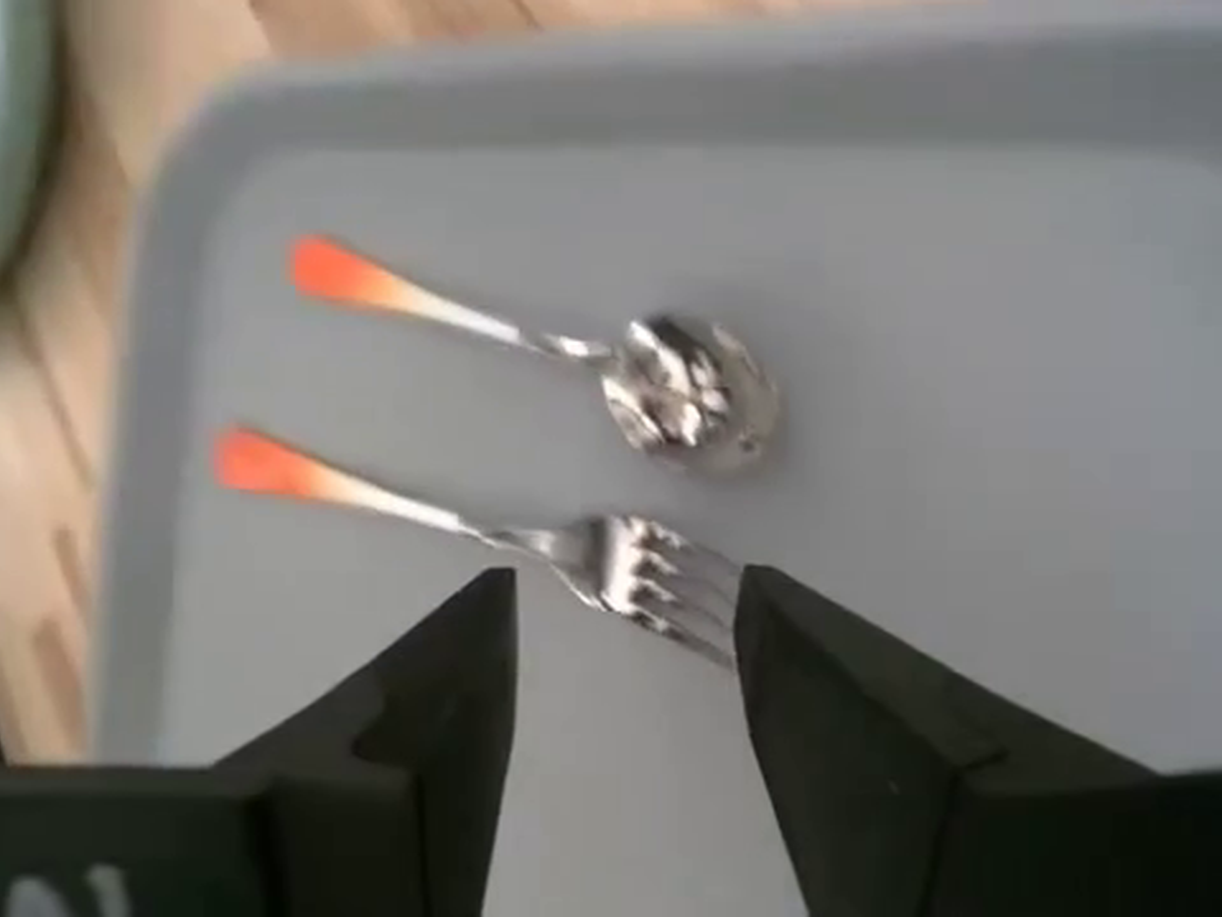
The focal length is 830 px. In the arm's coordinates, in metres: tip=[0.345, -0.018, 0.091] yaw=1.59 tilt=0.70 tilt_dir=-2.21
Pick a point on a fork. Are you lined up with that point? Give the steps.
Fork: pixel (637, 571)
Going straight down, the gripper lands at: (829, 564)
Gap right in the picture ≈ -0.048 m
Gap up in the picture ≈ -0.003 m
Picture right, in the arm's axes = (cos(yaw), sin(yaw)) = (cos(1.59), sin(1.59)) = (-0.019, 1.000)
Picture up, in the arm's axes = (-sin(yaw), cos(yaw)) = (-1.000, -0.019)
Move = gap right × picture right + gap up × picture up = -0.048 × (-0.019, 1.000) + (-0.003) × (-1.000, -0.019) = (0.004, -0.048) m
Goal = tip + move = (0.345, -0.018) + (0.004, -0.048) = (0.349, -0.066) m
Distance to move = √(0.004² + (-0.048)²) = 0.048 m
Lined up (within 0.02 m)? 0.048 ≥ 0.02, so no
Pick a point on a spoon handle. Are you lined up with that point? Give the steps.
Spoon handle: pixel (339, 276)
Going straight down, the gripper lands at: (829, 564)
Gap right in the picture ≈ -0.149 m
Gap up in the picture ≈ 0.088 m
Picture right, in the arm's axes = (cos(yaw), sin(yaw)) = (cos(1.59), sin(1.59)) = (-0.019, 1.000)
Picture up, in the arm's axes = (-sin(yaw), cos(yaw)) = (-1.000, -0.019)
Move = gap right × picture right + gap up × picture up = -0.149 × (-0.019, 1.000) + 0.088 × (-1.000, -0.019) = (-0.085, -0.151) m
Goal = tip + move = (0.345, -0.018) + (-0.085, -0.151) = (0.260, -0.169) m
Distance to move = √((-0.085)² + (-0.151)²) = 0.173 m
Lined up (within 0.02 m)? 0.173 ≥ 0.02, so no
